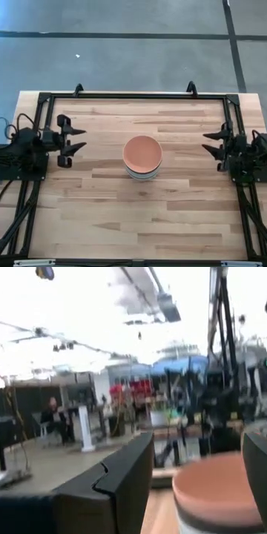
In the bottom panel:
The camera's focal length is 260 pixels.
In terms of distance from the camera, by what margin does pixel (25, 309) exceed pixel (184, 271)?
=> 3.2 ft
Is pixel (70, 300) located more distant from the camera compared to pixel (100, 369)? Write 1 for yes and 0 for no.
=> 0
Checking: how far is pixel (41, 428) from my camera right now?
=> 19.0 ft
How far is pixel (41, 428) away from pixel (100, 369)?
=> 5.8 ft
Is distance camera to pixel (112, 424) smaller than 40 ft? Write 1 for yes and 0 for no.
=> 1
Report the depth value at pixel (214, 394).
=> 1.9 ft
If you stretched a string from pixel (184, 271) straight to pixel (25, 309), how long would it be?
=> 9.0 ft
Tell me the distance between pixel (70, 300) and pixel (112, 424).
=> 8.4 ft
